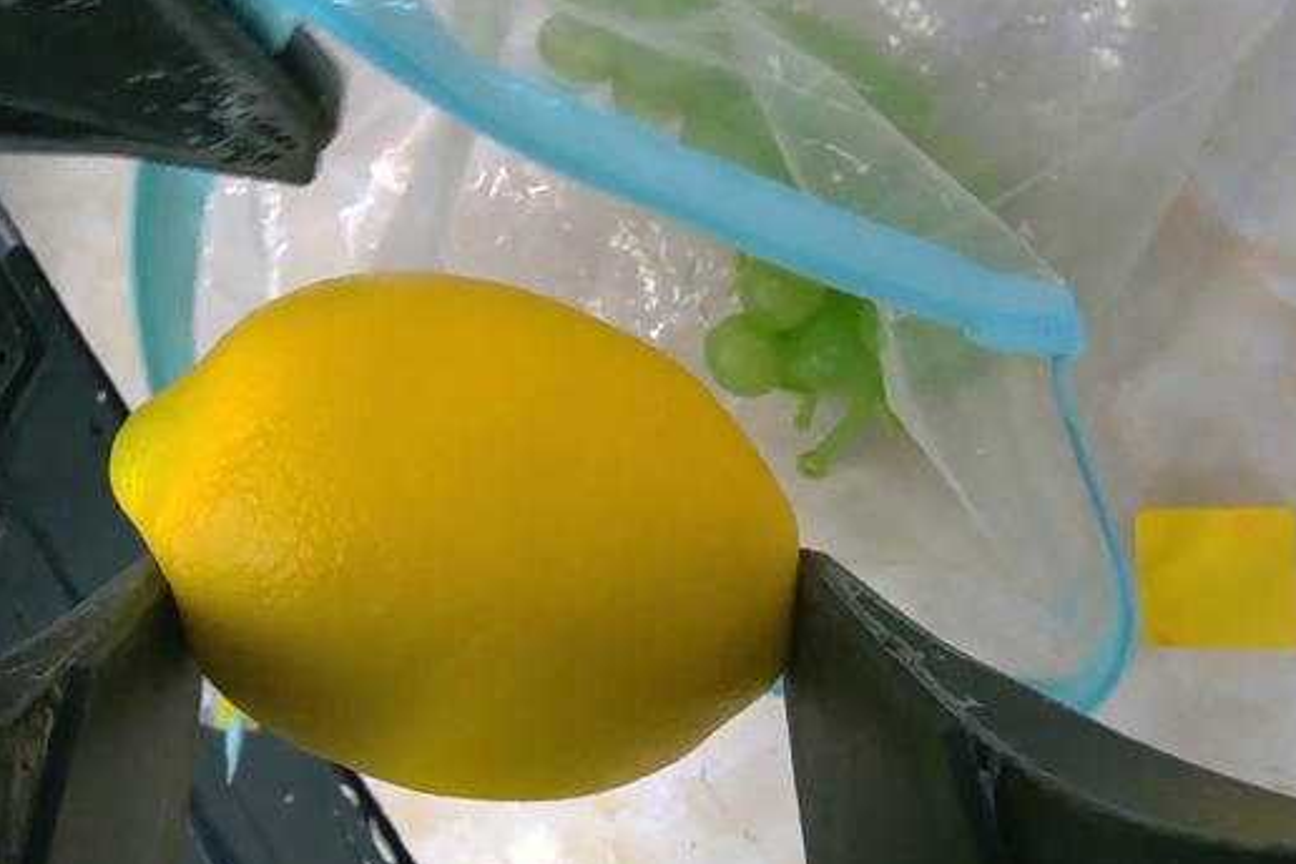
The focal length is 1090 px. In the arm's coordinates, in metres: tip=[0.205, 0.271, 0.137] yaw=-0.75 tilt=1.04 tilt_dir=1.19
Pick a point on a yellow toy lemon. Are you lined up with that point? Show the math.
Yellow toy lemon: at (458, 506)
Spot straight below the gripper: (507, 574)
Offset right in the picture ≈ 0.014 m (measured in the arm's xy plane; from this camera angle, the point appears left of the landing spot)
Offset up in the picture ≈ 0.009 m
Picture right, in the arm's axes = (cos(yaw), sin(yaw)) = (cos(-0.75), sin(-0.75)) = (0.732, -0.682)
Picture up, in the arm's axes = (-sin(yaw), cos(yaw)) = (0.682, 0.732)
Move = offset right × picture right + offset up × picture up = 0.014 × (0.732, -0.682) + 0.009 × (0.682, 0.732) = (0.016, -0.003) m
Target = tip + move = (0.205, 0.271) + (0.016, -0.003) = (0.221, 0.268) m
Distance to move = √(0.016² + (-0.003)²) = 0.016 m
Lined up (within 0.02 m)? 0.016 < 0.02, so yes
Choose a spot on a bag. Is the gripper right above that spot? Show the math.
Bag: at (686, 159)
Spot straight below the gripper: (507, 574)
Offset right in the picture ≈ 0.028 m
Offset up in the picture ≈ 0.052 m
Picture right, in the arm's axes = (cos(yaw), sin(yaw)) = (cos(-0.75), sin(-0.75)) = (0.732, -0.682)
Picture up, in the arm's axes = (-sin(yaw), cos(yaw)) = (0.682, 0.732)
Move = offset right × picture right + offset up × picture up = 0.028 × (0.732, -0.682) + 0.052 × (0.682, 0.732) = (0.056, 0.019) m
Target = tip + move = (0.205, 0.271) + (0.056, 0.019) = (0.261, 0.290) m
Distance to move = √(0.056² + 0.019²) = 0.059 m
Lined up (within 0.02 m)? 0.059 ≥ 0.02, so no
